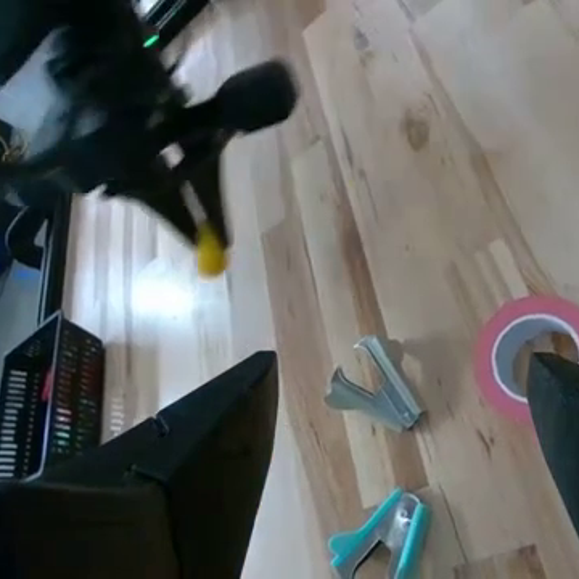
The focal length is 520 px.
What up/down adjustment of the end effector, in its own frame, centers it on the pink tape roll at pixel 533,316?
3.9 centimetres down
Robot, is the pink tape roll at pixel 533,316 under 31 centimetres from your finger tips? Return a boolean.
true
